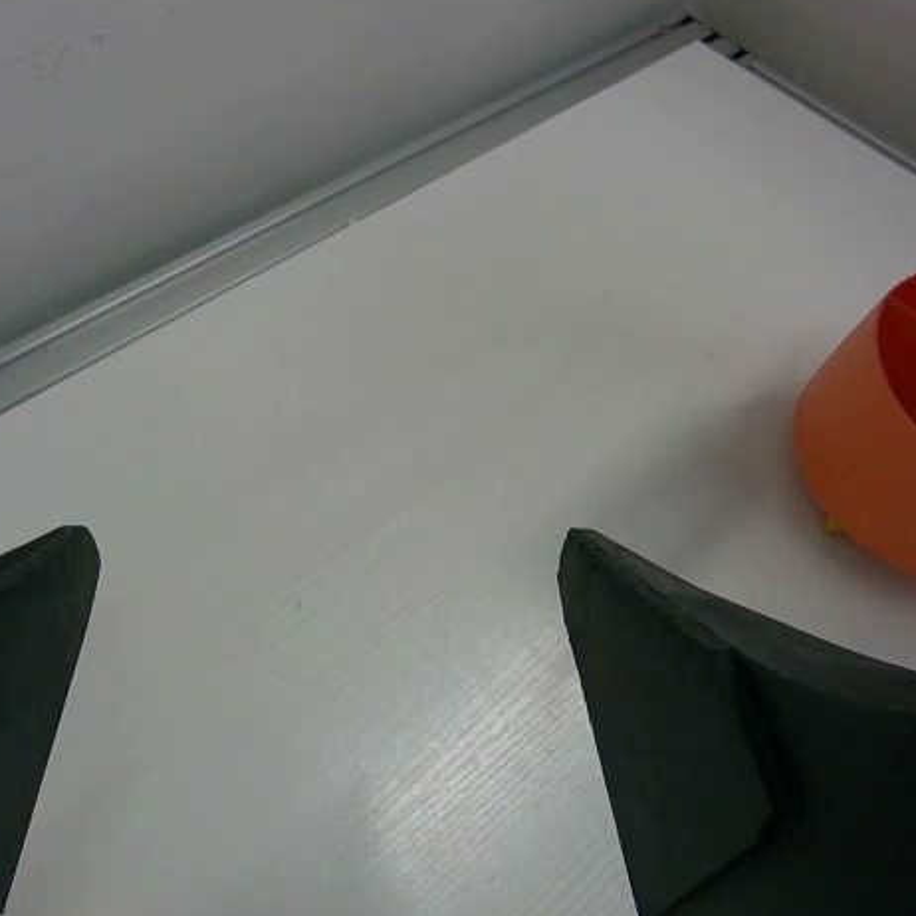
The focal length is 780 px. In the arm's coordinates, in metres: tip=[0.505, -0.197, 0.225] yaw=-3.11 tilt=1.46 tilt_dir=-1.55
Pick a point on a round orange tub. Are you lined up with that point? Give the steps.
Round orange tub: pixel (889, 419)
Spot straight below the gripper: (315, 774)
Error right in the picture ≈ 0.252 m
Error up in the picture ≈ 0.132 m
Picture right, in the arm's axes = (cos(yaw), sin(yaw)) = (cos(-3.11), sin(-3.11)) = (-1.000, -0.032)
Picture up, in the arm's axes = (-sin(yaw), cos(yaw)) = (0.032, -1.000)
Move = error right · picture right + error up · picture up = 0.252 · (-1.000, -0.032) + 0.132 · (0.032, -1.000) = (-0.248, -0.140) m
Goal = tip + move = (0.505, -0.197) + (-0.248, -0.140) = (0.257, -0.337) m
Distance to move = √((-0.248)² + (-0.140)²) = 0.285 m
Lined up (within 0.02 m)? 0.285 ≥ 0.02, so no
